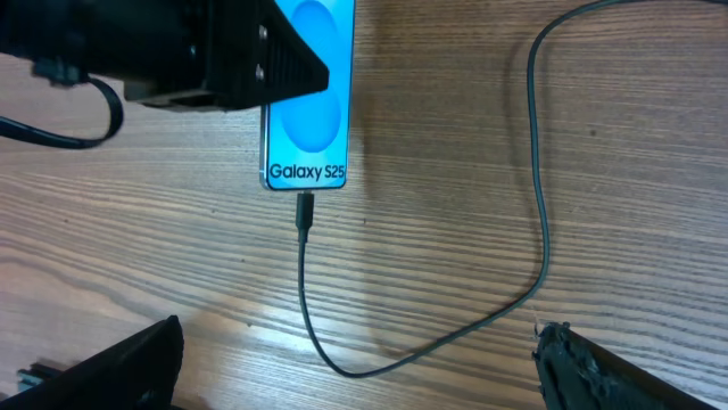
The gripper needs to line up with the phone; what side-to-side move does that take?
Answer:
3.7 cm to the left
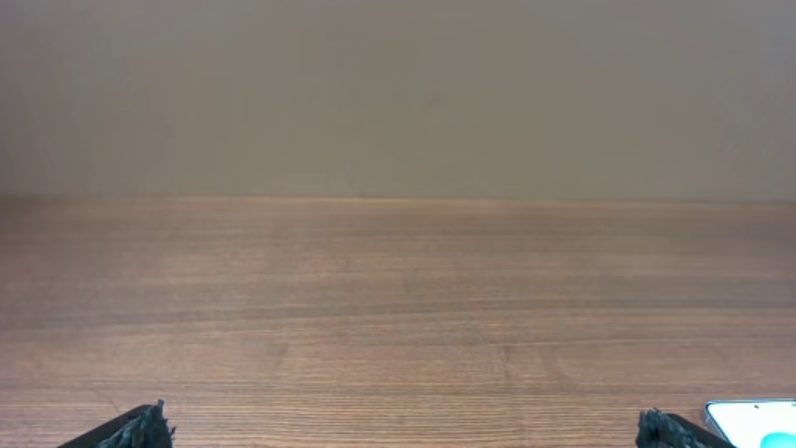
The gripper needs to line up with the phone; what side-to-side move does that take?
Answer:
22.5 cm to the right
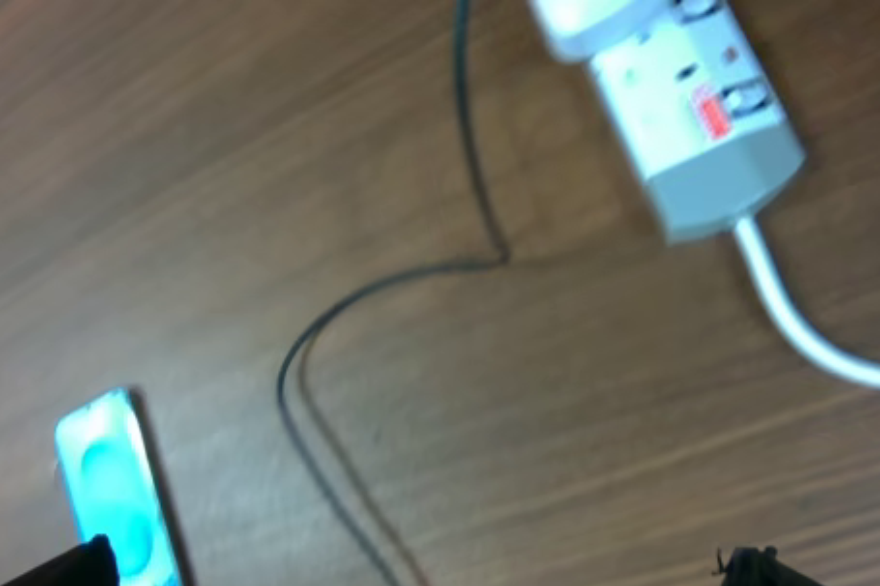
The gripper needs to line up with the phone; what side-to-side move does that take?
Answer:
20.5 cm to the left
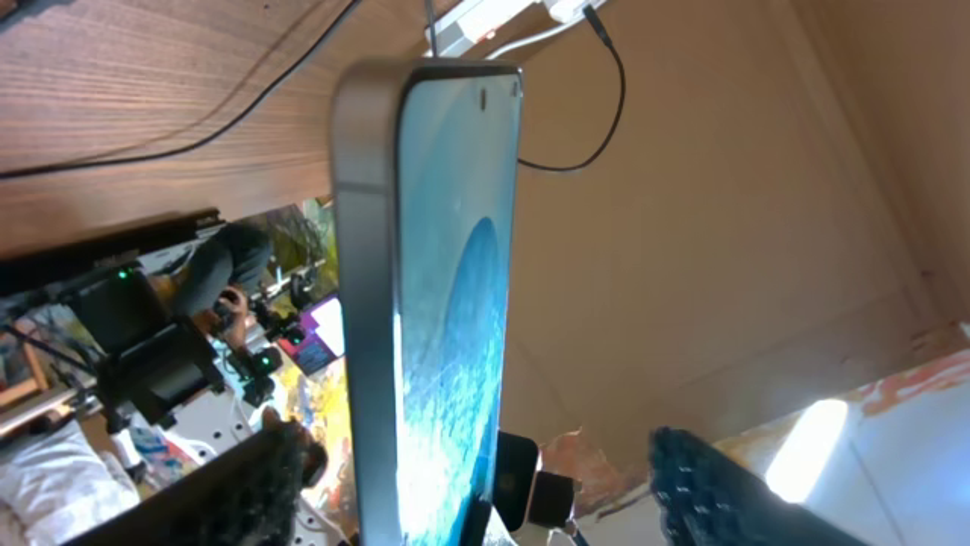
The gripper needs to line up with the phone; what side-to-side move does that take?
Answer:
0.6 cm to the left
